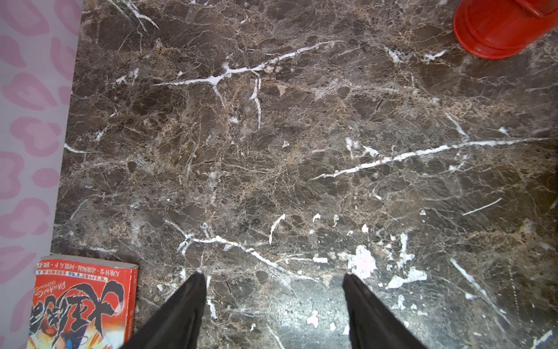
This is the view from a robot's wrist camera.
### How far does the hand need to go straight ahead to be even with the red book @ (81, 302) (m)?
0.107

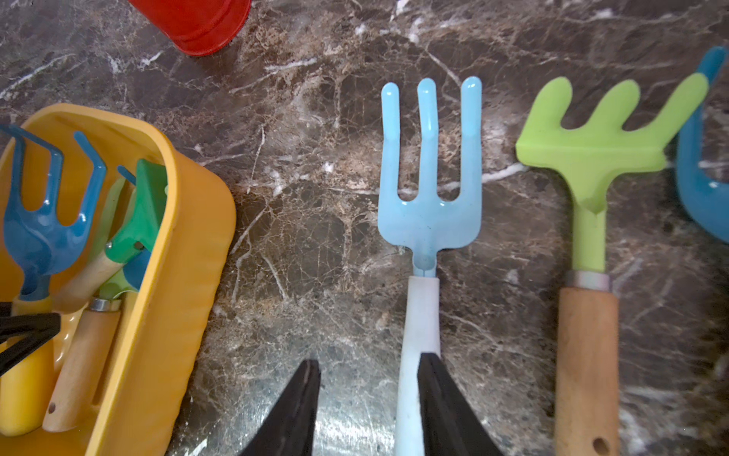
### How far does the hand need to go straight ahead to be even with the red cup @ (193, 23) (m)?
0.199

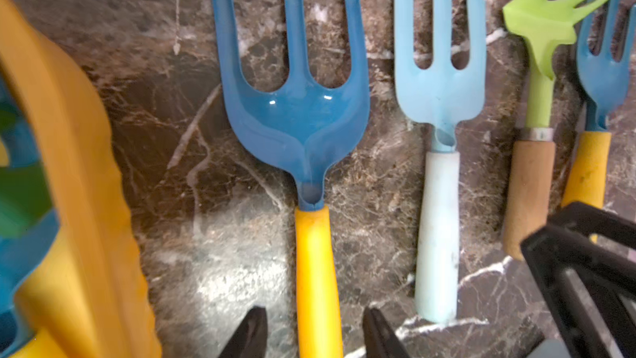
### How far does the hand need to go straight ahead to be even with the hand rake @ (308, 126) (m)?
0.062

